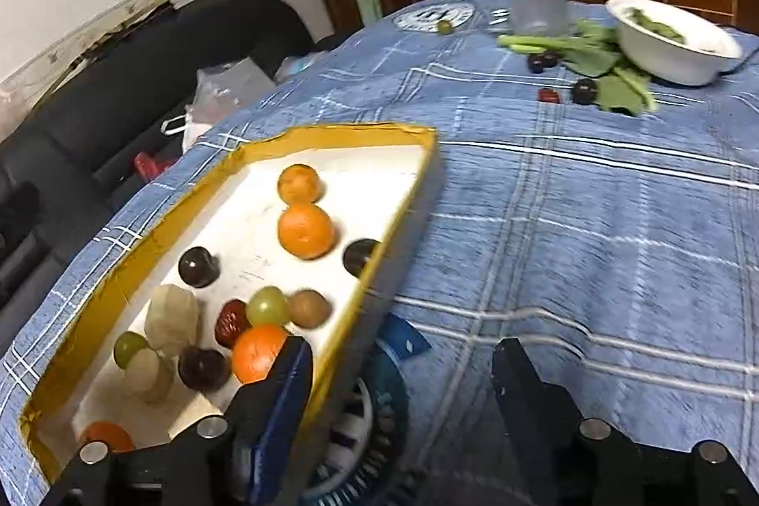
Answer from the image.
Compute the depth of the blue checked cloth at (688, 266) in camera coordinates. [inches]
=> about 7.7 inches
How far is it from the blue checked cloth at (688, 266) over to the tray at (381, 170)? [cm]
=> about 21.5 centimetres
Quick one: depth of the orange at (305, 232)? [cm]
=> about 24.8 centimetres
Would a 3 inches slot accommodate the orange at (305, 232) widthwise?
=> yep
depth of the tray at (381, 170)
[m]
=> about 0.301 metres
